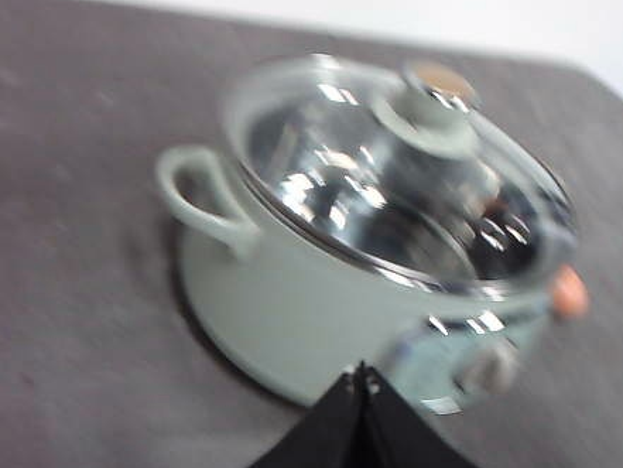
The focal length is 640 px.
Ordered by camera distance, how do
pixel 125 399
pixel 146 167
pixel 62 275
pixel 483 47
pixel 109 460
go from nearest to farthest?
pixel 109 460
pixel 125 399
pixel 62 275
pixel 146 167
pixel 483 47

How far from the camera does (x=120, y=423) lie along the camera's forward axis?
14.72 inches

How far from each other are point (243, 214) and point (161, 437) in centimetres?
14.0

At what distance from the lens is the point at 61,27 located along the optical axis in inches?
27.45

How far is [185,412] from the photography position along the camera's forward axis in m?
0.390

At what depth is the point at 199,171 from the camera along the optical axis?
0.381m

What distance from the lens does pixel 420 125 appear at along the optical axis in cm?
37.2

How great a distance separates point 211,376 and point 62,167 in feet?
0.739

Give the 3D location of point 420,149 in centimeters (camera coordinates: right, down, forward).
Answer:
(6.2, -4.9, 36.6)

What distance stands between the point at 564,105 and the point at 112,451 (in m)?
0.849

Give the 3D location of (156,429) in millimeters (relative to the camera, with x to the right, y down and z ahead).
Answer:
(-90, 113, 377)

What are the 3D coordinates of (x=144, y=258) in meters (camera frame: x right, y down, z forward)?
(-0.121, 0.018, 0.477)

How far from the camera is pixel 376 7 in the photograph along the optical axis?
37.47 inches

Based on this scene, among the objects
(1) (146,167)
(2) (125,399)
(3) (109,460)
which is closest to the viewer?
(3) (109,460)

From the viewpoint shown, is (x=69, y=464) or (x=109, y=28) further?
(x=109, y=28)

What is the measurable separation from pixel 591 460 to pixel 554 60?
0.882m

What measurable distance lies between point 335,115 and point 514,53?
2.454 feet

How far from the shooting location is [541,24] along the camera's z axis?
1.083 m

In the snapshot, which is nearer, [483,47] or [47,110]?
[47,110]

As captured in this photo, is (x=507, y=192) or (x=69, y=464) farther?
(x=507, y=192)

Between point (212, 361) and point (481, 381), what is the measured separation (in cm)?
17.4

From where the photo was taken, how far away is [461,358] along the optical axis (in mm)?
352

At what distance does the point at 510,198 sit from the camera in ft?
1.537
